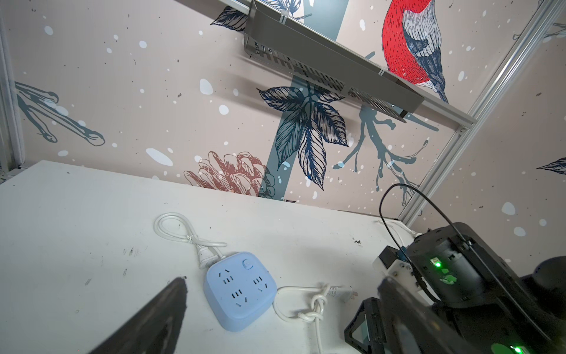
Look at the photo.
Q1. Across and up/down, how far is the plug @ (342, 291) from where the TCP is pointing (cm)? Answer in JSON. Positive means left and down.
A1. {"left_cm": -12.3, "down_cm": 28.2}

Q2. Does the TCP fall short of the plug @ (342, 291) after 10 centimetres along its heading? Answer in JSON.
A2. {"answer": true}

